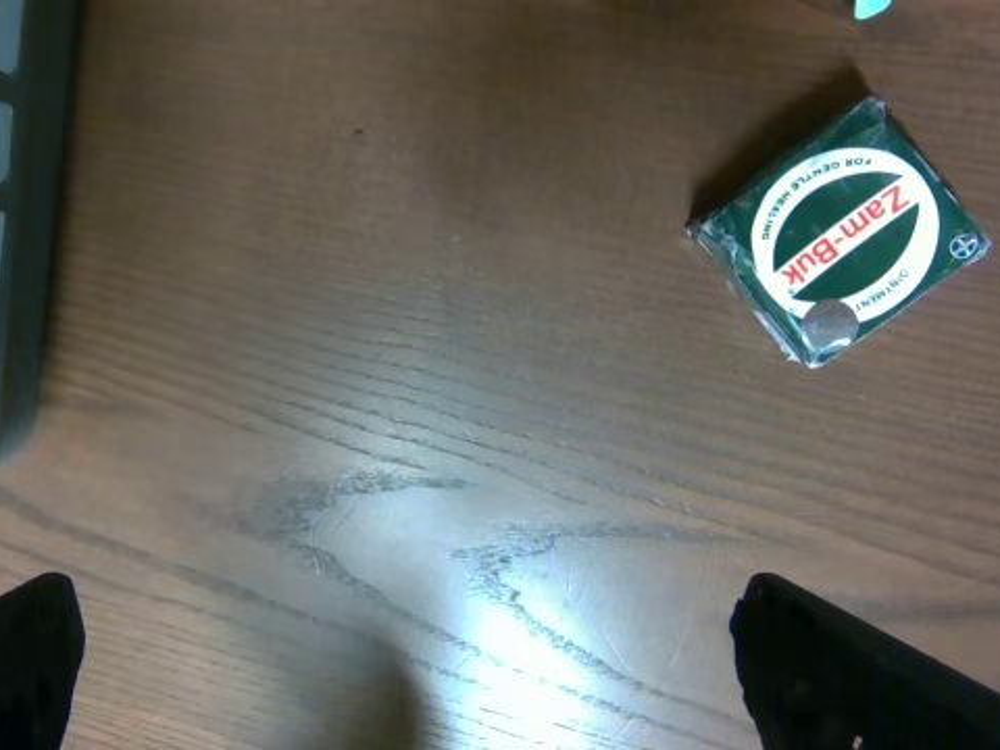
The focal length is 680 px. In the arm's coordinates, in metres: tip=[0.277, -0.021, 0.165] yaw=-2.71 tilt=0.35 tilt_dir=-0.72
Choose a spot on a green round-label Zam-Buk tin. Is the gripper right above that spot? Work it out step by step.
Green round-label Zam-Buk tin: pixel (846, 230)
Spot straight below the gripper: (464, 400)
Error right in the image ≈ 0.123 m
Error up in the image ≈ 0.066 m
Image right, in the arm's axes = (cos(yaw), sin(yaw)) = (cos(-2.71), sin(-2.71)) = (-0.908, -0.418)
Image up, in the arm's axes = (-sin(yaw), cos(yaw)) = (0.418, -0.908)
Move = error right × image right + error up × image up = 0.123 × (-0.908, -0.418) + 0.066 × (0.418, -0.908) = (-0.084, -0.111) m
New position = tip + move = (0.277, -0.021) + (-0.084, -0.111) = (0.193, -0.132) m
Length of the move = √((-0.084)² + (-0.111)²) = 0.139 m
Lined up (within 0.02 m)? 0.139 ≥ 0.02, so no
